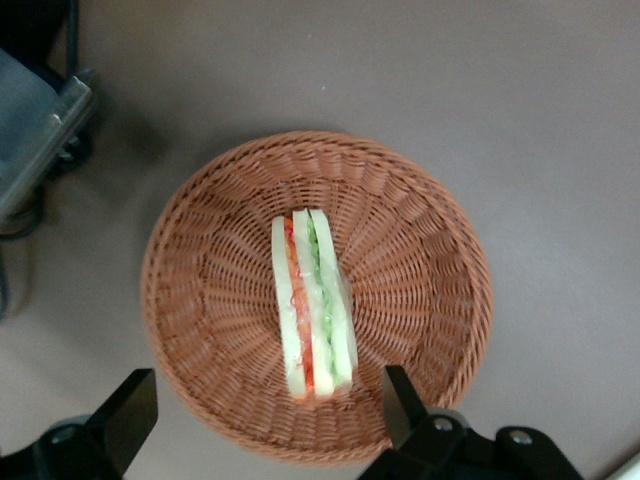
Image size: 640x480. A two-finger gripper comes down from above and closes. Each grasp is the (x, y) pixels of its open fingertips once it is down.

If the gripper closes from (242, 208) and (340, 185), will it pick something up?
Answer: No

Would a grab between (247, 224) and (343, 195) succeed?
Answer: No

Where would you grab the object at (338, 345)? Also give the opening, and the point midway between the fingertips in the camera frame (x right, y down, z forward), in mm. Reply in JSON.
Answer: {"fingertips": [[270, 321], [359, 307]], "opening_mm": 67, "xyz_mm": [-6, 51, 284]}

